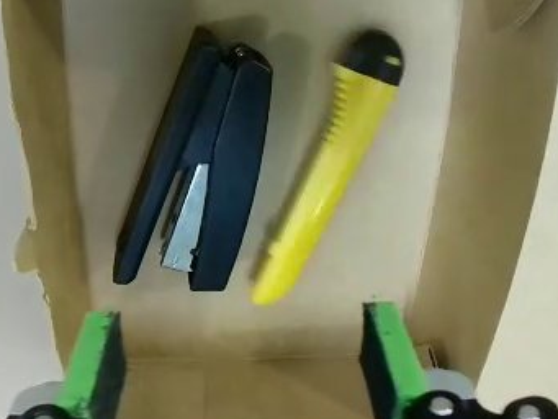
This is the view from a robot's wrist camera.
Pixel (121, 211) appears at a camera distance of 282 millimetres.
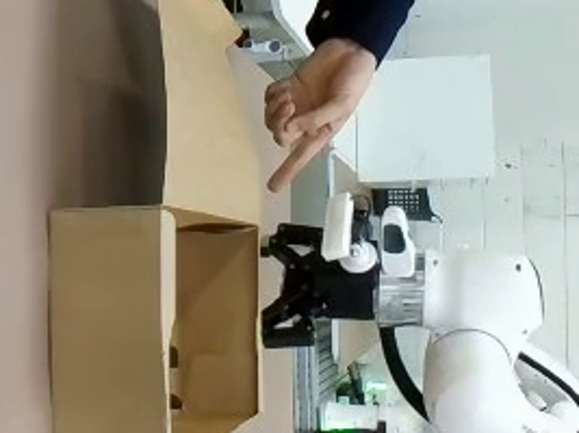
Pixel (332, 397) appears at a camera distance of 2120 millimetres.
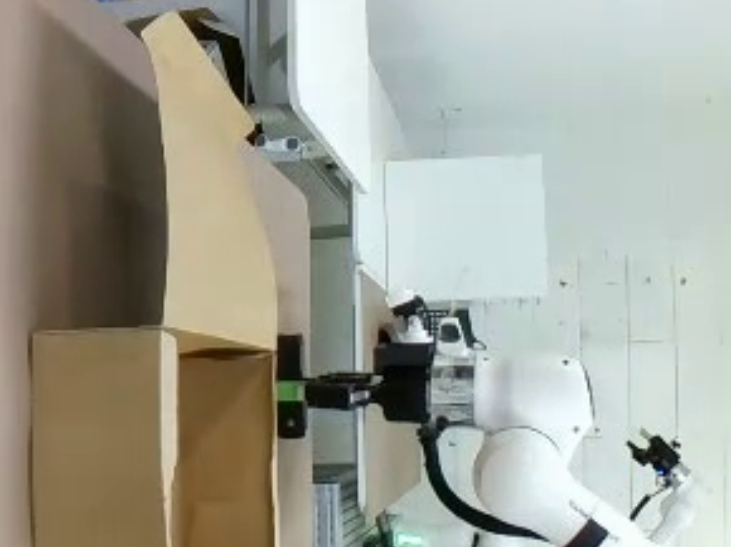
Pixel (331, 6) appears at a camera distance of 1425 millimetres.
